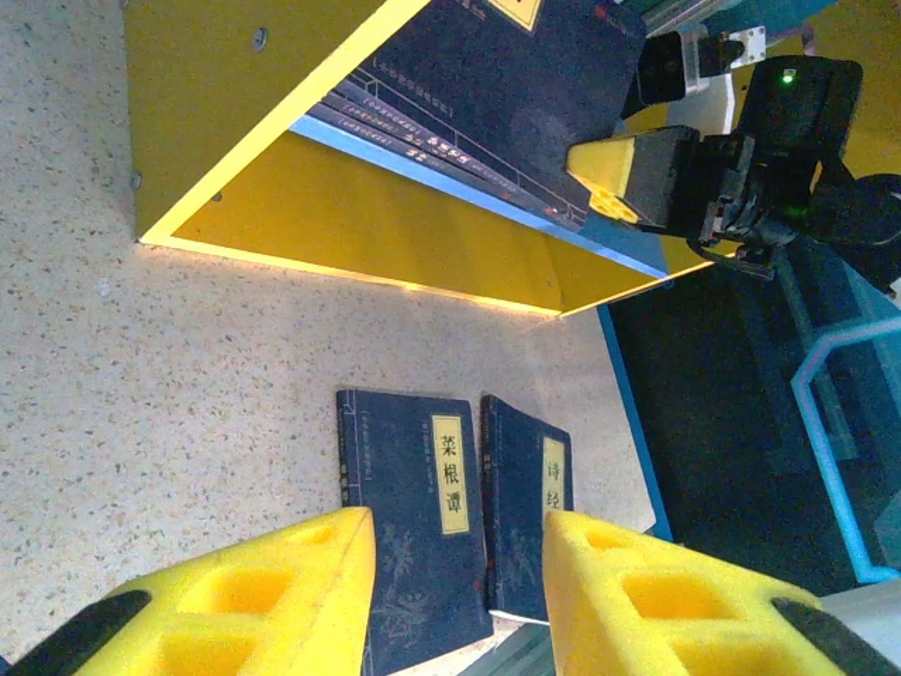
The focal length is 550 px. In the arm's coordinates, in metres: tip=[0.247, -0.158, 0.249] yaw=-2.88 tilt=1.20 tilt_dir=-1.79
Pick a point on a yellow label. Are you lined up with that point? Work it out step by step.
Yellow label: pixel (445, 426)
Going straight down, the gripper lands at: (27, 592)
Error right in the picture ≈ 0.244 m
Error up in the picture ≈ 0.140 m
Picture right, in the arm's axes = (cos(yaw), sin(yaw)) = (cos(-2.88), sin(-2.88)) = (-0.966, -0.259)
Picture up, in the arm's axes = (-sin(yaw), cos(yaw)) = (0.259, -0.966)
Move = error right × picture right + error up × picture up = 0.244 × (-0.966, -0.259) + 0.140 × (0.259, -0.966) = (-0.199, -0.198) m
Goal = tip + move = (0.247, -0.158) + (-0.199, -0.198) = (0.048, -0.356) m
Distance to move = √((-0.199)² + (-0.198)²) = 0.281 m
Lined up (within 0.02 m)? 0.281 ≥ 0.02, so no
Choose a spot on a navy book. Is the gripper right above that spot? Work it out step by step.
Navy book: pixel (527, 454)
Going straight down, the gripper lands at: (27, 592)
Error right in the picture ≈ 0.361 m
Error up in the picture ≈ 0.143 m
Picture right, in the arm's axes = (cos(yaw), sin(yaw)) = (cos(-2.88), sin(-2.88)) = (-0.966, -0.259)
Picture up, in the arm's axes = (-sin(yaw), cos(yaw)) = (0.259, -0.966)
Move = error right × picture right + error up × picture up = 0.361 × (-0.966, -0.259) + 0.143 × (0.259, -0.966) = (-0.312, -0.232) m
Goal = tip + move = (0.247, -0.158) + (-0.312, -0.232) = (-0.065, -0.390) m
Distance to move = √((-0.312)² + (-0.232)²) = 0.389 m
Lined up (within 0.02 m)? 0.389 ≥ 0.02, so no
